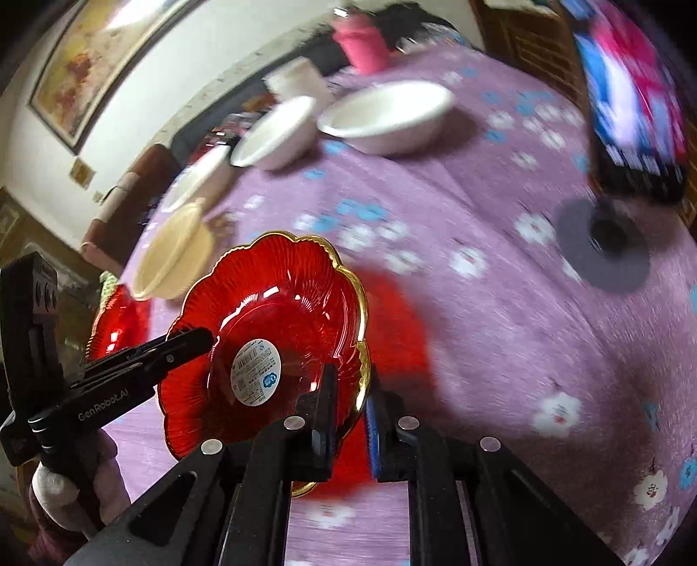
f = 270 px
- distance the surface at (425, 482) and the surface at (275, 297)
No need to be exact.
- 6 inches
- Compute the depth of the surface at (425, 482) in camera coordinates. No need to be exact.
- 2 inches
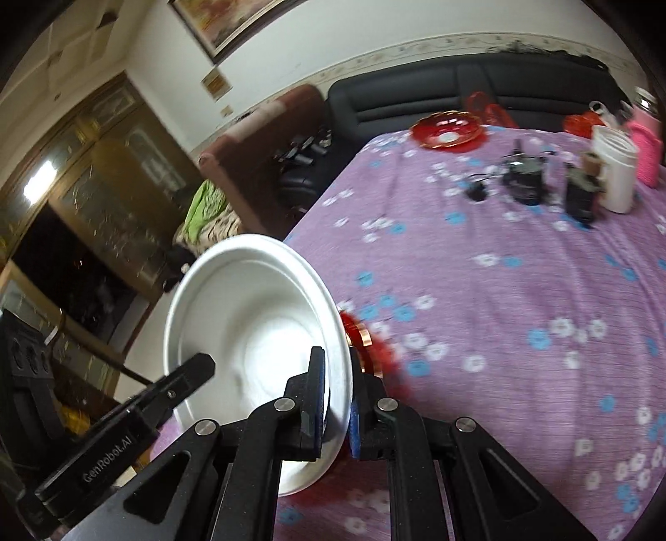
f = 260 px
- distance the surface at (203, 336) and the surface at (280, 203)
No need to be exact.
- 53 inches
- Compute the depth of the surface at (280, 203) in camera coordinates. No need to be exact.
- 55 inches
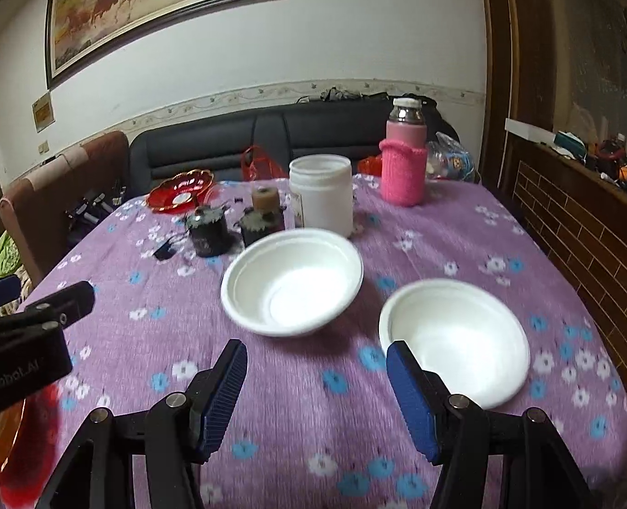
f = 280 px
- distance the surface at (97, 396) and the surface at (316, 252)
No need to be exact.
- 11 inches
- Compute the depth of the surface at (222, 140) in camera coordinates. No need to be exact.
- 52 inches
